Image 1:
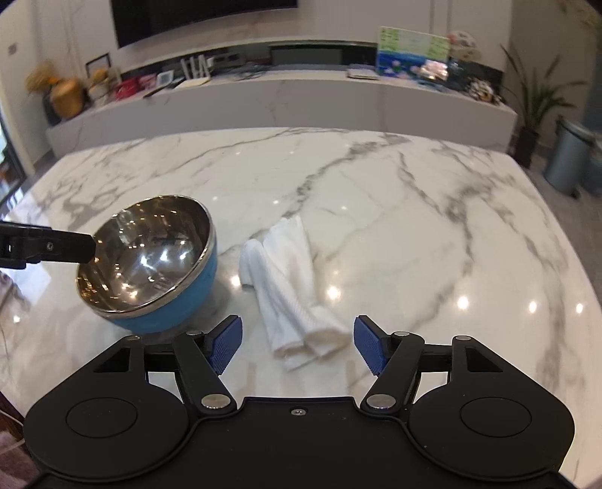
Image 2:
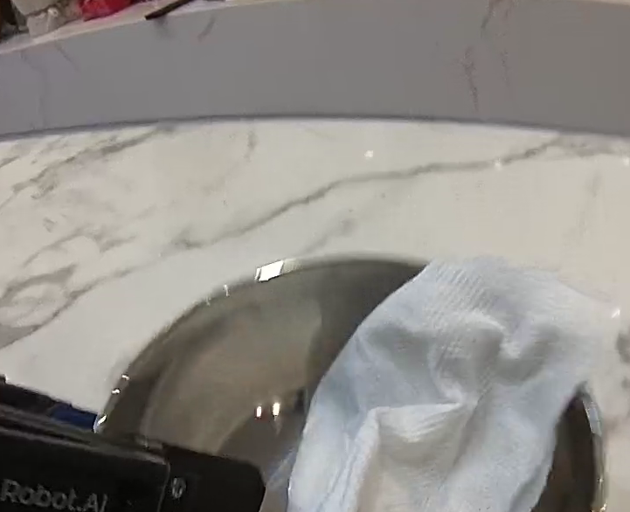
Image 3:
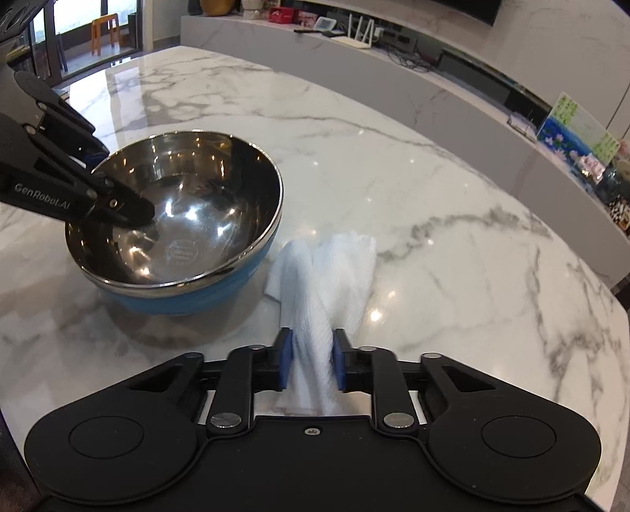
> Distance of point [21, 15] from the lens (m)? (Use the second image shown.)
Around 2.0 m
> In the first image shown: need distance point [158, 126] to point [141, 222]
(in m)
Around 1.6 m
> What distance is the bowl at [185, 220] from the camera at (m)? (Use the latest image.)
Around 0.2 m
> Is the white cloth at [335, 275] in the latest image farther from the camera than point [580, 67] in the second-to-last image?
No
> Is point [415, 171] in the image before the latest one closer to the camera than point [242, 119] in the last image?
No
